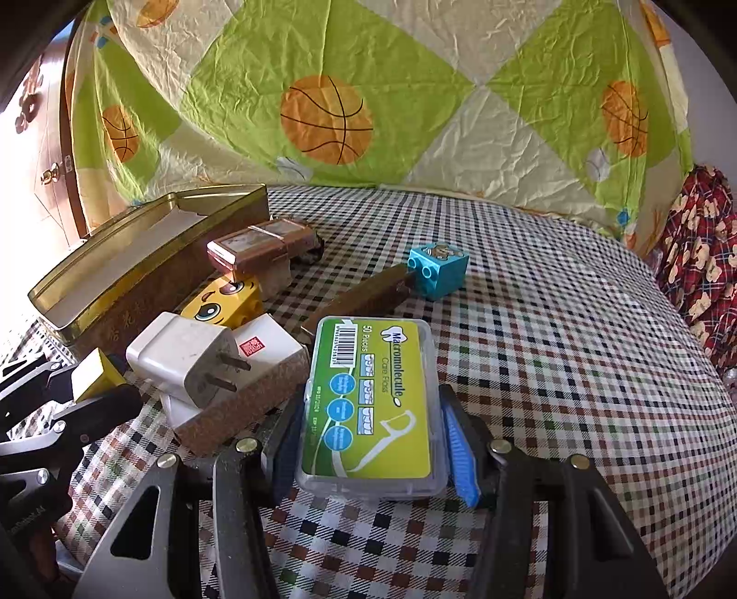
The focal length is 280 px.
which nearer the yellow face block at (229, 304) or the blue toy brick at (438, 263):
The yellow face block
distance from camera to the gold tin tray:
146 mm
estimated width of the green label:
42 mm
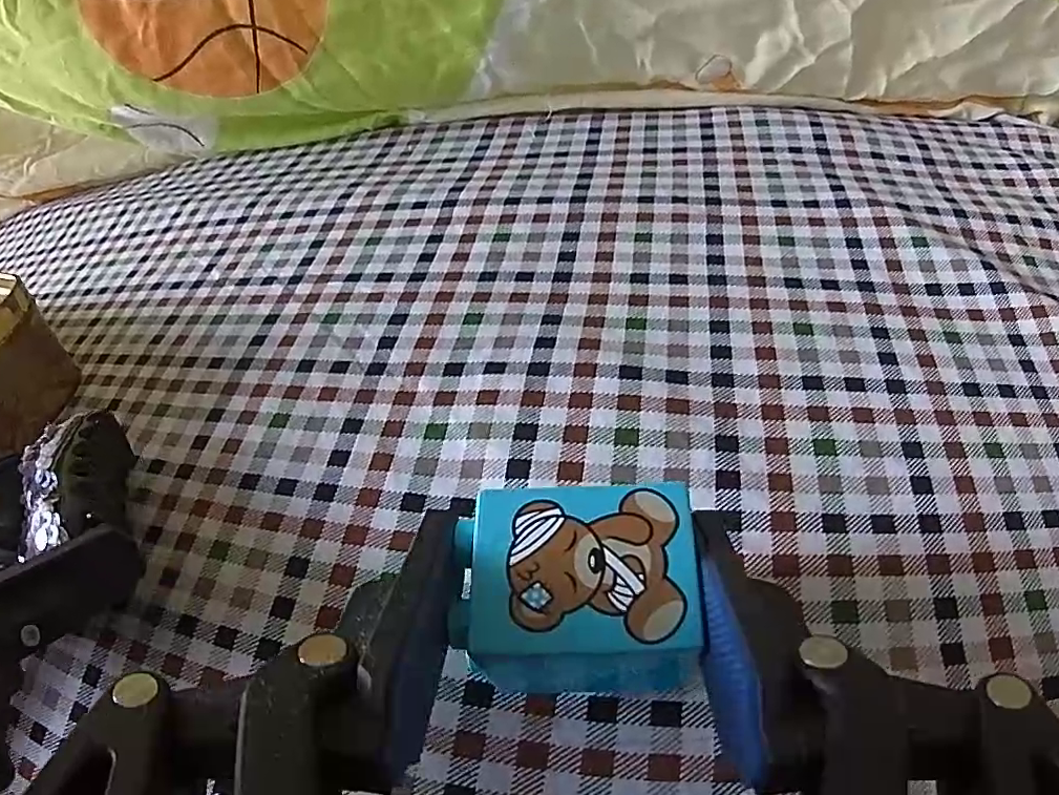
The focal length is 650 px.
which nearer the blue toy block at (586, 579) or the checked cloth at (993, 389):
The blue toy block
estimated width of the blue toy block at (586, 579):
37 mm
